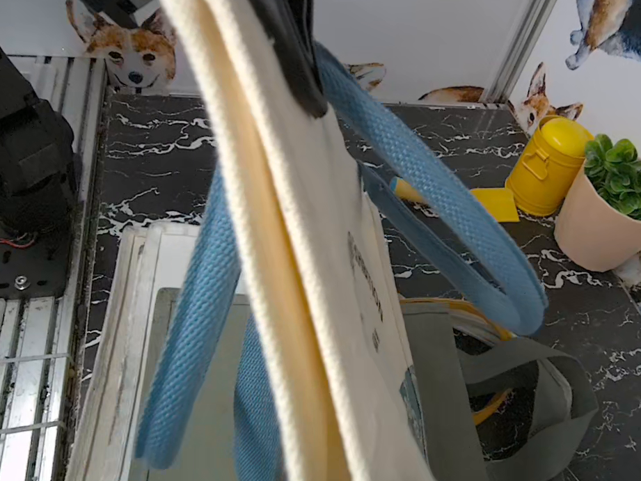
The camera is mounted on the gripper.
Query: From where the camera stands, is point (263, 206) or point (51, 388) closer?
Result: Point (263, 206)
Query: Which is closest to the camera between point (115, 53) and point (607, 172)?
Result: Point (607, 172)
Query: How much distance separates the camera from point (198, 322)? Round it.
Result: 6 inches
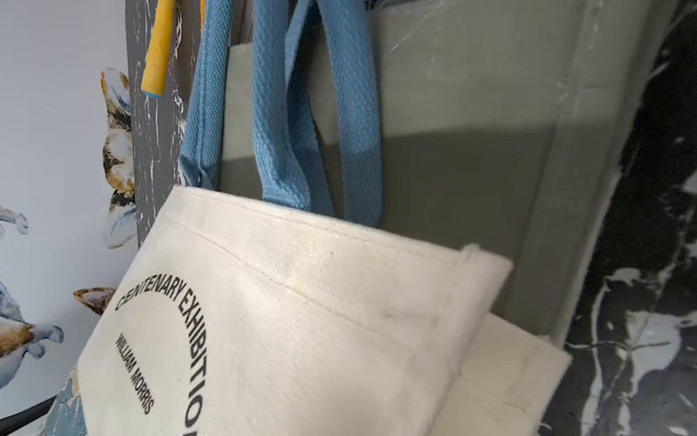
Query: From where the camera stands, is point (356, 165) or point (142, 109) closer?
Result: Point (356, 165)
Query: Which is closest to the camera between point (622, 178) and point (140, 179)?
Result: Point (622, 178)
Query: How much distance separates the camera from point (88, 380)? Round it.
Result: 9 inches
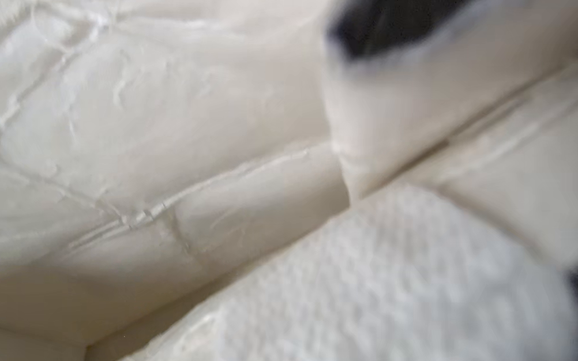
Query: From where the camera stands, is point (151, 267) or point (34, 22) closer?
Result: Point (34, 22)
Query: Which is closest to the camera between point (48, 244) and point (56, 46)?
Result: Point (56, 46)
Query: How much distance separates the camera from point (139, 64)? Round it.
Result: 5 inches
